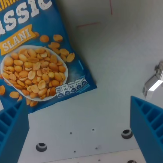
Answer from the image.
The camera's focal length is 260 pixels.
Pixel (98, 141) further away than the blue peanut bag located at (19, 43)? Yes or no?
Yes
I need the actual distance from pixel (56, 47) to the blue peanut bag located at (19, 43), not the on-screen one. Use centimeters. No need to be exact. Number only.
4
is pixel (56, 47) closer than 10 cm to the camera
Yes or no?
No
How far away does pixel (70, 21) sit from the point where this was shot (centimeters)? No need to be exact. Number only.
28
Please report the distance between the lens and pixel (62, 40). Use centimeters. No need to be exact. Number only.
27
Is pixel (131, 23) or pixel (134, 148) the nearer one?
pixel (131, 23)
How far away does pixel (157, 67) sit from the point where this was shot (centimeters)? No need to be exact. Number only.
31
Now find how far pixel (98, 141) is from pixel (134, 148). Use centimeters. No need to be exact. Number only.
5
